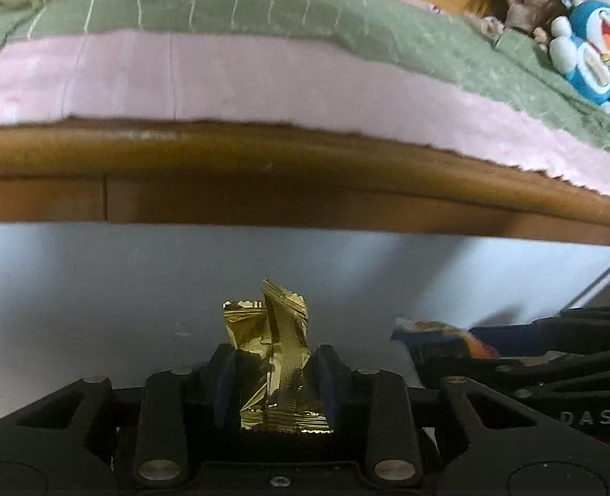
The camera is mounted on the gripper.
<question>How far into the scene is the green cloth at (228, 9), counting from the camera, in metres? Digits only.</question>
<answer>0.228</answer>
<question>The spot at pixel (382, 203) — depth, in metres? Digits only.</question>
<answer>0.220</answer>
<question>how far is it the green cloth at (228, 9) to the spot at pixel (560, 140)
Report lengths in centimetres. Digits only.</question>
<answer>30.3</answer>
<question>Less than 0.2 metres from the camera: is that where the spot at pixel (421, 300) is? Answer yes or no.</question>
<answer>No.</answer>
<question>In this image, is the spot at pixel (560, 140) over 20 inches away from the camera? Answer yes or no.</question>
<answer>No.</answer>
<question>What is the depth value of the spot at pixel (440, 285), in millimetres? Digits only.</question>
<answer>384</answer>
